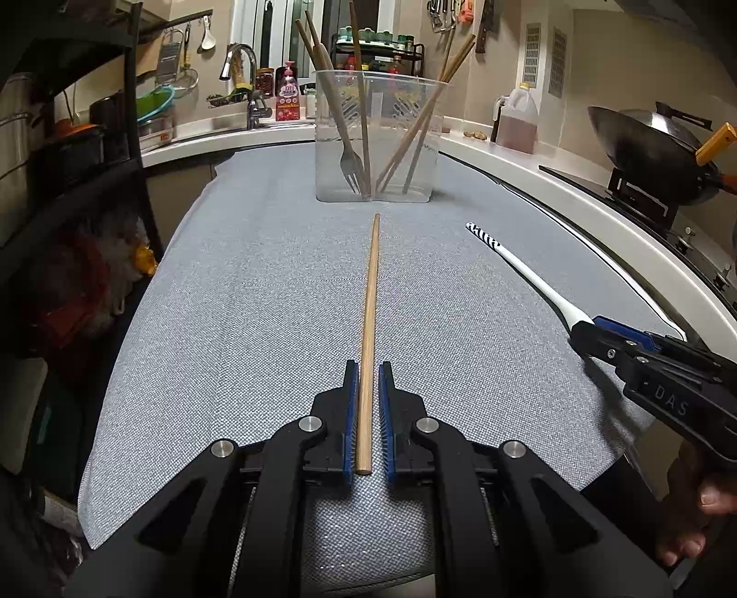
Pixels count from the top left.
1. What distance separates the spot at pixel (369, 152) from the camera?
~29.0 centimetres
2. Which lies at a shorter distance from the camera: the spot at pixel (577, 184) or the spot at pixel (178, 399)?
The spot at pixel (178, 399)
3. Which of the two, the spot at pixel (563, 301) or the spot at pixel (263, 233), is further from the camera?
The spot at pixel (263, 233)
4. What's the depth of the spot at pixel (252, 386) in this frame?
~12.0 centimetres
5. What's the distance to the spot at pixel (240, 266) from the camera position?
~19.8 centimetres
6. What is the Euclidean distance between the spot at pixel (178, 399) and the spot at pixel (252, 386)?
~4.0 centimetres
